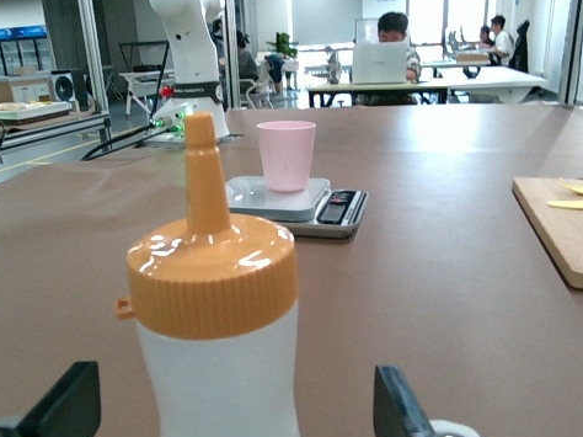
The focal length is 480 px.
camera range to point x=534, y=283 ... 44.5 centimeters.
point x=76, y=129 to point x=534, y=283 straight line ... 186.5 centimeters.
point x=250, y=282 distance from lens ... 12.7 centimeters.
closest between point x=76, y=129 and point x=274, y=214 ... Point x=274, y=214.
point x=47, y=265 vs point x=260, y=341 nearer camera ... Point x=260, y=341.
